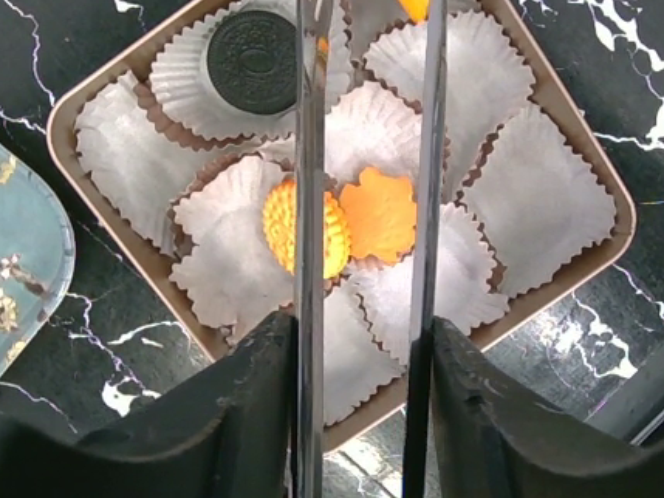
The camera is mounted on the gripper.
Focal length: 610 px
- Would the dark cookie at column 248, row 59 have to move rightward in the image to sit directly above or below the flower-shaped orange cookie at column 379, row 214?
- yes
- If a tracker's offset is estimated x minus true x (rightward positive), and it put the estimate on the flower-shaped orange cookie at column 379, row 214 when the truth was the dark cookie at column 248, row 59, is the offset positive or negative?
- positive
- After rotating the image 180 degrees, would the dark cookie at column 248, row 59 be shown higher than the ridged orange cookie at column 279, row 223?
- no
